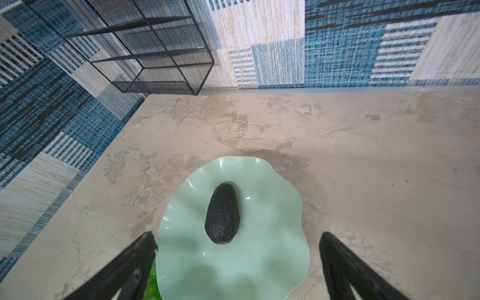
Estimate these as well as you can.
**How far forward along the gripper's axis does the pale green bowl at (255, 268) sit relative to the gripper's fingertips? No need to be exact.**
4 inches

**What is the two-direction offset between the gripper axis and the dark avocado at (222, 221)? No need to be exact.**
1 inch left and 5 inches down

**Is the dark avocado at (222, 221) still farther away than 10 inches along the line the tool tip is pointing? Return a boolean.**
false

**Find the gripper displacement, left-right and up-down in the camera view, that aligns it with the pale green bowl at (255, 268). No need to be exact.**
1 inch right / 7 inches down

